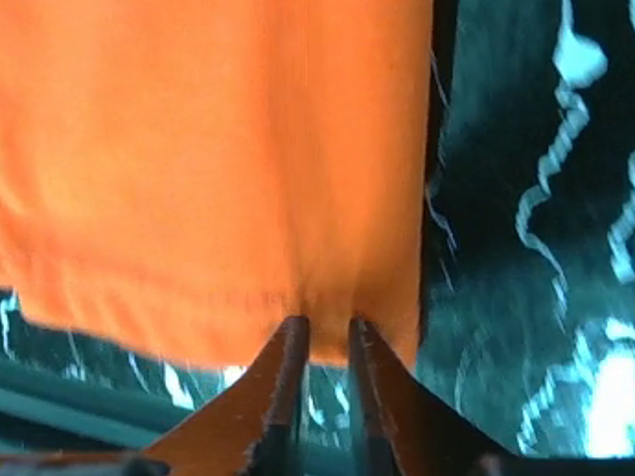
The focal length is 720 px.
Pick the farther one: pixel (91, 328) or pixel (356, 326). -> pixel (91, 328)
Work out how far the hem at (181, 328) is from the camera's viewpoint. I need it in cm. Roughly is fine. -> 16
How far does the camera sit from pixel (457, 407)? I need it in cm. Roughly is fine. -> 16
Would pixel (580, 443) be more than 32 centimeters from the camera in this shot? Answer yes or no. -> no
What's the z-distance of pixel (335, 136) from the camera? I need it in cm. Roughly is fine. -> 13
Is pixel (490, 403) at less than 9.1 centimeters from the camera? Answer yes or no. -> no
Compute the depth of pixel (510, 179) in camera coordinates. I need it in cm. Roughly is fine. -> 13
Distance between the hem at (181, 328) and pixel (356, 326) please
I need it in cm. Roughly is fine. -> 4
